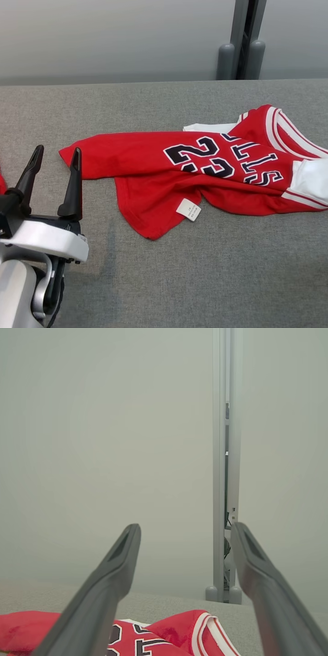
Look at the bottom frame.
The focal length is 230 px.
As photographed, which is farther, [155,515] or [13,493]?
[13,493]

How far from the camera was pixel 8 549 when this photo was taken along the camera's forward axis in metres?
0.882

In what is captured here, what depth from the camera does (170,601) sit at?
443mm

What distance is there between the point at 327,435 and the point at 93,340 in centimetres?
70.3

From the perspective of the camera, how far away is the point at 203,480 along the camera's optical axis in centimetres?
64.9

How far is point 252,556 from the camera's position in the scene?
0.080 meters

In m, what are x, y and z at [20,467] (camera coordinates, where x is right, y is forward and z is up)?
(-0.493, 0.805, 0.084)

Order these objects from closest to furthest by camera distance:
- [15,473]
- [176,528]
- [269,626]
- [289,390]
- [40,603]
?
[269,626] → [40,603] → [289,390] → [176,528] → [15,473]

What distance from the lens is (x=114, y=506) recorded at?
73.8 cm

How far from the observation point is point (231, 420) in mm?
610

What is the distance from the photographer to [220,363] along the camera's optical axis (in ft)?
1.931

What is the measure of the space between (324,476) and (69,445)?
2.476 ft

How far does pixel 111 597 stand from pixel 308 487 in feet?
2.107

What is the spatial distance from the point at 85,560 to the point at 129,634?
1.826 feet

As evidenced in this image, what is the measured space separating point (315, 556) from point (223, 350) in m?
0.618

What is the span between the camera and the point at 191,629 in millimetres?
312

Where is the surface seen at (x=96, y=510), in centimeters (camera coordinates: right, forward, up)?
(-22.3, 75.8, -6.1)

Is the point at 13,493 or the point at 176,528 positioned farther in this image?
the point at 13,493

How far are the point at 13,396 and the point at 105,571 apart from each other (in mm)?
898

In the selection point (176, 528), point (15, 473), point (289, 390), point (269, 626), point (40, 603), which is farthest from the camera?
point (15, 473)

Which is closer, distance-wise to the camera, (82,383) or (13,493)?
(82,383)

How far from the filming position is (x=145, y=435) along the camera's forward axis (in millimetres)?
675

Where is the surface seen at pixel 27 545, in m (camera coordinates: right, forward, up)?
(-0.499, 0.855, -0.196)
